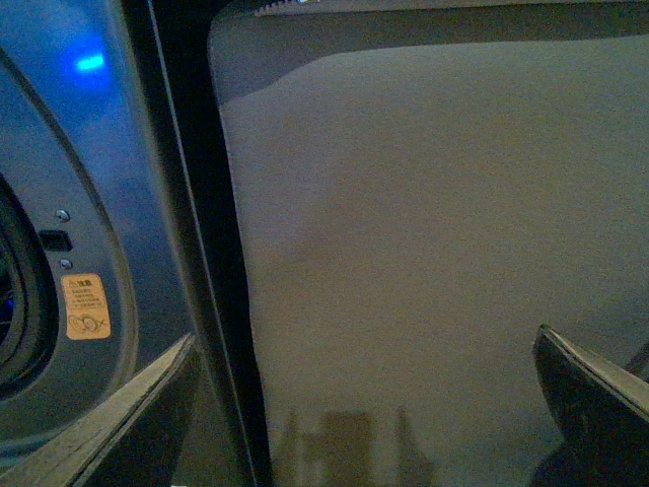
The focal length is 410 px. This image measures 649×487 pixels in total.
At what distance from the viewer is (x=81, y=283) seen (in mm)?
294

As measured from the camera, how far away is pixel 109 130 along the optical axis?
0.228 meters

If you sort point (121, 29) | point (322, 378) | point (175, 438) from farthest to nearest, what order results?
point (322, 378)
point (121, 29)
point (175, 438)

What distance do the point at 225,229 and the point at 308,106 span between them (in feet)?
0.387

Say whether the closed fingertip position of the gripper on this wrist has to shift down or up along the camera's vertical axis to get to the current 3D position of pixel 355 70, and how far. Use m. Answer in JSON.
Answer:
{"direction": "up", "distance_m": 0.121}

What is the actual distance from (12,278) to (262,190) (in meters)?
0.203

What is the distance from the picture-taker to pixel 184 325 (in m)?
0.304

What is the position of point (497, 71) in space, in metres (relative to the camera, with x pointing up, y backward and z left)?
(0.096, -0.218, -0.094)

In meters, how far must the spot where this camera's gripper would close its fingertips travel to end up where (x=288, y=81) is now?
0.176

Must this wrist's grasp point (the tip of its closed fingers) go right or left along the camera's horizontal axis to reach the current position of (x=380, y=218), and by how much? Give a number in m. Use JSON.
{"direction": "right", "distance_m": 0.029}

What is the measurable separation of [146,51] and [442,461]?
0.433 meters

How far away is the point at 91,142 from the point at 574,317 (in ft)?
1.154

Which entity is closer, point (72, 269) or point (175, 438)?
point (175, 438)

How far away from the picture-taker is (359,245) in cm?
28.0

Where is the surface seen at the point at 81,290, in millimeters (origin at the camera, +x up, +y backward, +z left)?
(-32, -298, 181)

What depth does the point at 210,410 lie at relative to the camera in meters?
0.357

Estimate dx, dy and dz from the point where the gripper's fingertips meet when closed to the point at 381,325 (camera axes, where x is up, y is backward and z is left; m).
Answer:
(-0.038, -0.217, -0.037)

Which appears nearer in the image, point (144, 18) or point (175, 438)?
point (175, 438)

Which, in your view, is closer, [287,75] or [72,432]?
[72,432]

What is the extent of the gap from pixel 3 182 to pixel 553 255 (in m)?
0.366

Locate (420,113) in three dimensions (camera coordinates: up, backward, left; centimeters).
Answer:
(7.8, -23.1, -5.5)

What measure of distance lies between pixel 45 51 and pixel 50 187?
3.29 inches

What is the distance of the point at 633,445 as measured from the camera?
71mm

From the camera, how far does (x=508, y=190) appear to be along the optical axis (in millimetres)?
253

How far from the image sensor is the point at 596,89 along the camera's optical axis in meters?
0.220

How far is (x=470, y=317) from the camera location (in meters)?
0.308

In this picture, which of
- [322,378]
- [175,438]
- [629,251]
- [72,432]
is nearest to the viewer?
[72,432]
